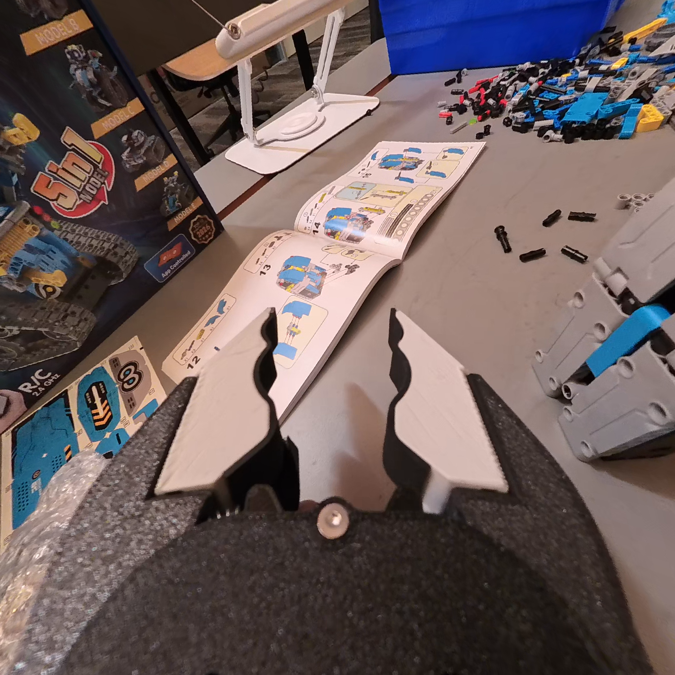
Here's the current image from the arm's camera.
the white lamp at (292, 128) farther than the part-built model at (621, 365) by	33.5 cm
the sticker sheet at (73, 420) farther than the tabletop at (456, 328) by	4.0 cm
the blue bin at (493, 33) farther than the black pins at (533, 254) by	16.9 cm
